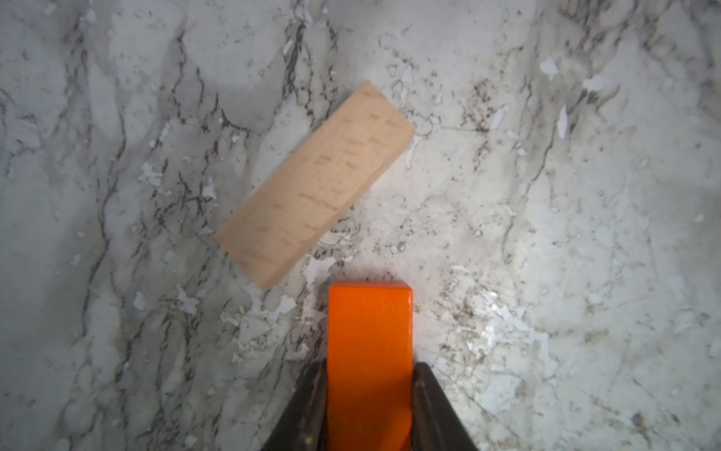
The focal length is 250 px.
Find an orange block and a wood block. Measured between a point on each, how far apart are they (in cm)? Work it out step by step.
Orange block: at (370, 324), depth ≈ 8.3 cm
Wood block: at (316, 183), depth ≈ 9.1 cm
Offset in the image plane ≈ 4.9 cm
Depth offset = 9.1 - 8.3 = 0.8 cm
Distance = sqrt(offset in the image plane^2 + depth offset^2) = sqrt(4.9^2 + 0.8^2) = 5.0 cm
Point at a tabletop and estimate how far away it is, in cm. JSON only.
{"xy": [546, 196], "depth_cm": 10.2}
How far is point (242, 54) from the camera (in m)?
0.107
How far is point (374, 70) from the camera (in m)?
0.106
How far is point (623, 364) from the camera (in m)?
0.098
